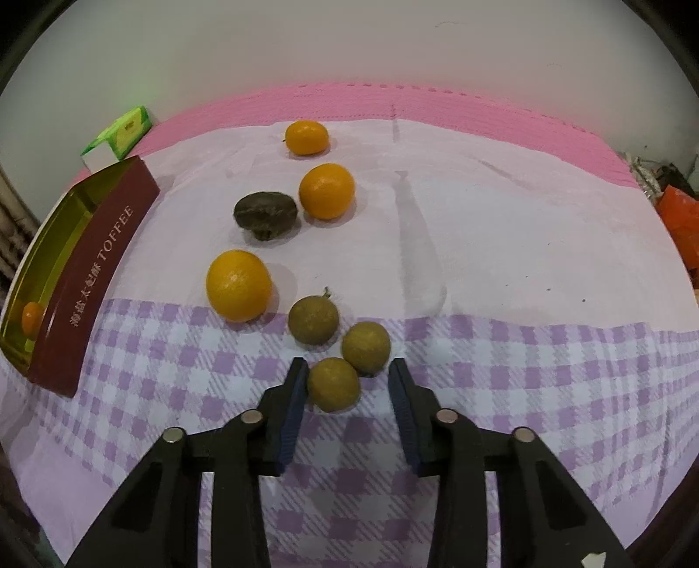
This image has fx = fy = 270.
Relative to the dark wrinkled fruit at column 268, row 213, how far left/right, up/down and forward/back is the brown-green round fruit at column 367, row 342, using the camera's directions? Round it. 6 cm to the right, then 7 cm down, then 4 cm back.
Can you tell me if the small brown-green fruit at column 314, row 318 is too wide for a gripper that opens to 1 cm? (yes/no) Yes.
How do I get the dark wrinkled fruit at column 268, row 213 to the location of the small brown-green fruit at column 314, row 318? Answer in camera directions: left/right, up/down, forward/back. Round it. 3 cm to the right, then 6 cm down, then 3 cm back.
